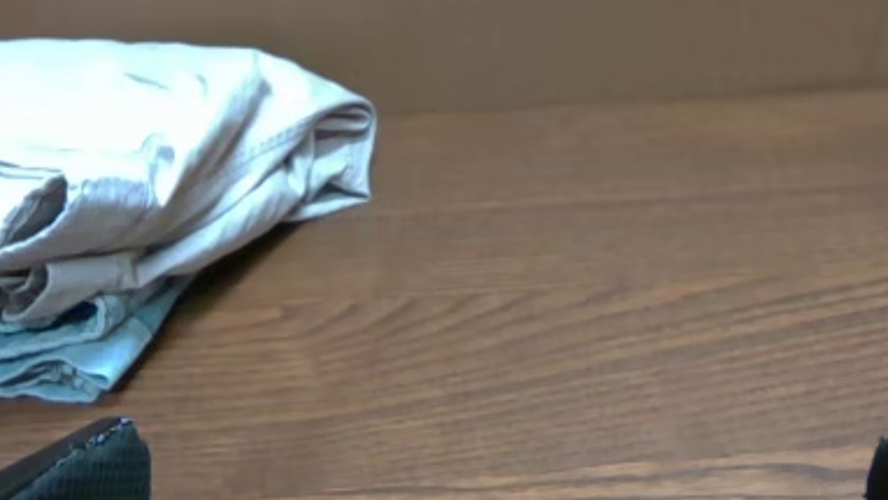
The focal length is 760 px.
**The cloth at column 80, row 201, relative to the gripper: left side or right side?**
The answer is left.

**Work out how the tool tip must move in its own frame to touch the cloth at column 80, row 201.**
It's 0.164 m left, 0.055 m down and 0.183 m forward in the gripper's frame.

